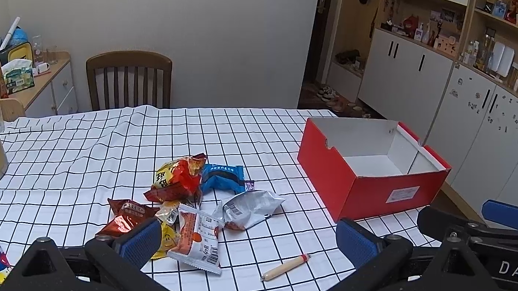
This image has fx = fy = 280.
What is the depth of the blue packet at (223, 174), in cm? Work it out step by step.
Actual size ≈ 4.5 cm
Edge pixels: (223, 165), (223, 190)
Size in the image = 190 - 165 = 25 px
Distance = focal length · actual size / size in the image = 280 · 4.5 / 25 = 50.4 cm
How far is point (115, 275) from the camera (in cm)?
6.9
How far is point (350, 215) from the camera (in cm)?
45.5
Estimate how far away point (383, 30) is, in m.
2.190
